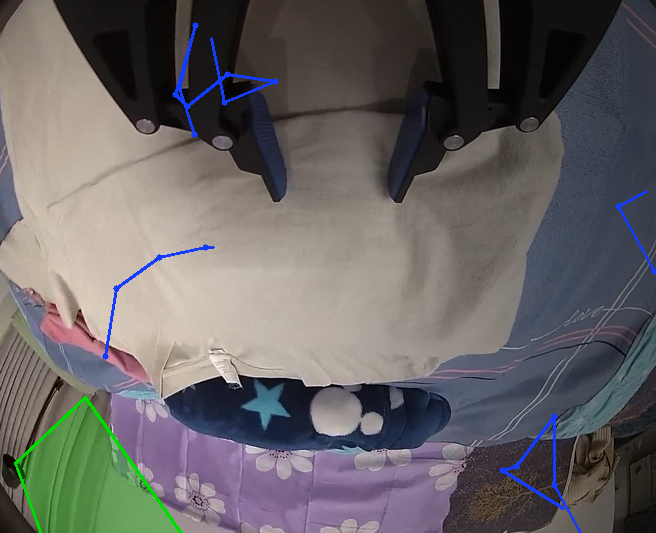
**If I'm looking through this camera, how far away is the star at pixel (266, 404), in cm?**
approximately 26.0 cm

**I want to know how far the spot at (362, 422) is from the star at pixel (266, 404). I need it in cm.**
approximately 10.9 cm

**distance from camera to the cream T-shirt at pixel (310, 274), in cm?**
approximately 14.7 cm

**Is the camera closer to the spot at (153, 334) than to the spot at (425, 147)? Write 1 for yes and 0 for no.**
0

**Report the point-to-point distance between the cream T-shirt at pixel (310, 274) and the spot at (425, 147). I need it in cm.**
approximately 9.2 cm

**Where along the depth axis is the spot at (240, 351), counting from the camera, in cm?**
approximately 22.3 cm

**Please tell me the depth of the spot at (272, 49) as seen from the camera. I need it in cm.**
approximately 7.4 cm

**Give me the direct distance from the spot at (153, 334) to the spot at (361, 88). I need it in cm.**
approximately 27.9 cm

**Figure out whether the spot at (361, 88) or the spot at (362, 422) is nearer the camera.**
the spot at (361, 88)

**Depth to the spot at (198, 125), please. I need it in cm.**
approximately 6.5 cm

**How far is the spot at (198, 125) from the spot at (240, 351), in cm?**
approximately 20.0 cm

